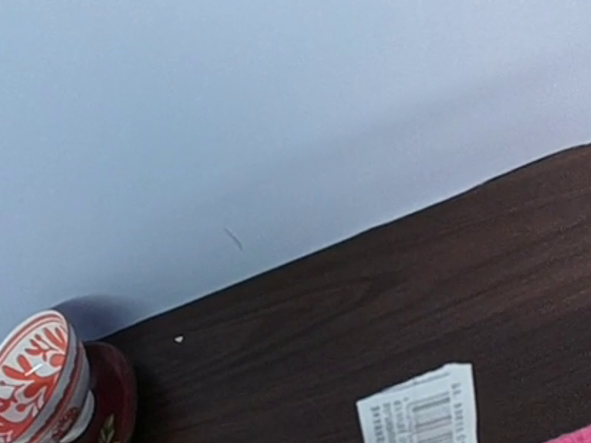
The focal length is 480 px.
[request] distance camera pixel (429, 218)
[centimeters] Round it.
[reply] The camera is 30 centimeters from pixel (429, 218).
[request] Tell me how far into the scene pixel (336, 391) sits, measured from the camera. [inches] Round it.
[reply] 10 inches.
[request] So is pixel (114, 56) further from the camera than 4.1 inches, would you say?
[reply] Yes
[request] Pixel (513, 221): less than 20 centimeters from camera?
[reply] No
